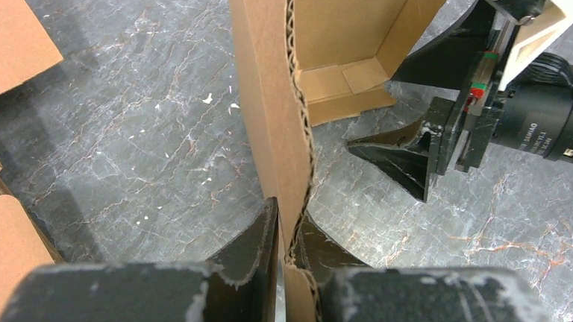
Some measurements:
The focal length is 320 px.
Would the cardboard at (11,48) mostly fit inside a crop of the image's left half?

Yes

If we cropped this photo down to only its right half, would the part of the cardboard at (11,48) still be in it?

No

